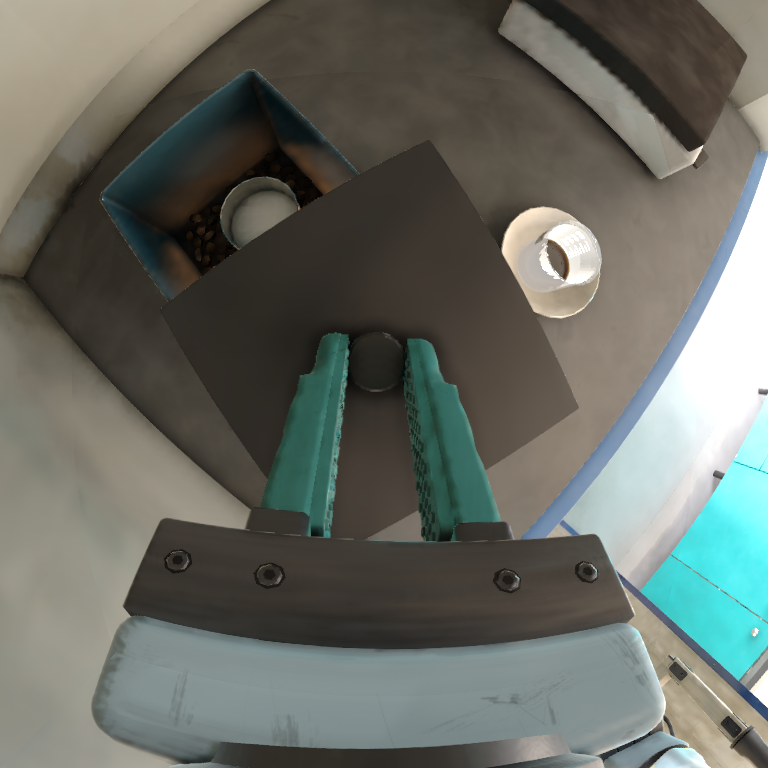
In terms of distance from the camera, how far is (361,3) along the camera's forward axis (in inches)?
12.38

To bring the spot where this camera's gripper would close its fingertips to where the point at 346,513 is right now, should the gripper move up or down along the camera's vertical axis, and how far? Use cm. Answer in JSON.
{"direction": "down", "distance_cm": 7.6}

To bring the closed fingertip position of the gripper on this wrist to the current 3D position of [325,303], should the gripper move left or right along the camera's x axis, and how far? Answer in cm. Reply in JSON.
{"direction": "left", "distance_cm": 2.2}

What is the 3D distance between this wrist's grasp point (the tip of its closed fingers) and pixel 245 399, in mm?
64

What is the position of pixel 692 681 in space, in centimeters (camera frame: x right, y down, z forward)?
(53.7, 51.8, 40.2)

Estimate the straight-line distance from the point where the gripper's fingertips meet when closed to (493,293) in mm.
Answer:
60

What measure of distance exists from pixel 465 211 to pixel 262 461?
14.9 centimetres

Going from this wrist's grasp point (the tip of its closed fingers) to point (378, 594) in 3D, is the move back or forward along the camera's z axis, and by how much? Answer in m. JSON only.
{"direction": "back", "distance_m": 0.115}

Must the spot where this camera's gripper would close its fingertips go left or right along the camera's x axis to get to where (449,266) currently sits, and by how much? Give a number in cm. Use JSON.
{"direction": "right", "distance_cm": 3.2}

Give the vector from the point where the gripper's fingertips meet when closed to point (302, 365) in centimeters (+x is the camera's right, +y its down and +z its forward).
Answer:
(-3.3, 0.4, 0.6)

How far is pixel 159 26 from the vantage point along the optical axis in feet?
0.680

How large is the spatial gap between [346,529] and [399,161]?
0.580 feet

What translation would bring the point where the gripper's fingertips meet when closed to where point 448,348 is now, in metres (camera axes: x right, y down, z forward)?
(0.032, -0.003, 0.008)

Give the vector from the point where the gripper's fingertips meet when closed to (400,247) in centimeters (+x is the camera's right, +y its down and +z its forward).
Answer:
(1.1, -4.7, -0.1)

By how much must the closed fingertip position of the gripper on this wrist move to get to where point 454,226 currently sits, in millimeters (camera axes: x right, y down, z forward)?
(35, -58, -1)

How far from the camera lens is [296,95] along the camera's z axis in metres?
0.325

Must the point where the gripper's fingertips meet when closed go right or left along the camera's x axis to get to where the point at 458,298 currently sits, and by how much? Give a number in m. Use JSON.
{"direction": "right", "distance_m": 0.036}

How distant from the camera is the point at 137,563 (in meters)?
0.198

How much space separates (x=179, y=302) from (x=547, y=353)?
17.5cm

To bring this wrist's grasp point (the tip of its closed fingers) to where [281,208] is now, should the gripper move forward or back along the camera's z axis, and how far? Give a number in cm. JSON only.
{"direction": "forward", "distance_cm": 14.1}
